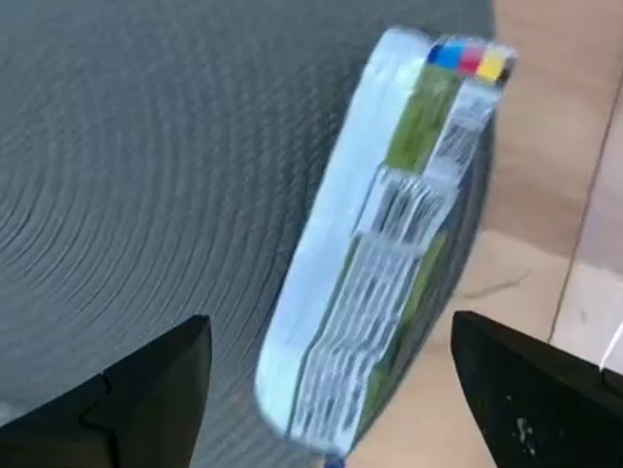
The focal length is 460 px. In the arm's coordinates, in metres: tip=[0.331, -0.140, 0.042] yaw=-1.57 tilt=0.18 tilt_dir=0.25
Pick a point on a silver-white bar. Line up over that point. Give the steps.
Silver-white bar: pixel (376, 242)
Going straight down, the gripper lands at: (326, 300)
Error right in the image ≈ 0.014 m
Error up in the image ≈ 0.017 m
Image right, in the arm's axes = (cos(yaw), sin(yaw)) = (cos(-1.57), sin(-1.57)) = (0.001, -1.000)
Image up, in the arm's axes = (-sin(yaw), cos(yaw)) = (1.000, 0.001)
Move = error right * image right + error up * image up = 0.014 * (0.001, -1.000) + 0.017 * (1.000, 0.001) = (0.017, -0.014) m
Goal = tip + move = (0.331, -0.140) + (0.017, -0.014) = (0.348, -0.154) m
Length of the move = sqrt(0.017^2 + (-0.014)^2) = 0.022 m
Lined up before moving (within 0.02 m)? 0.022 >= 0.02, so no
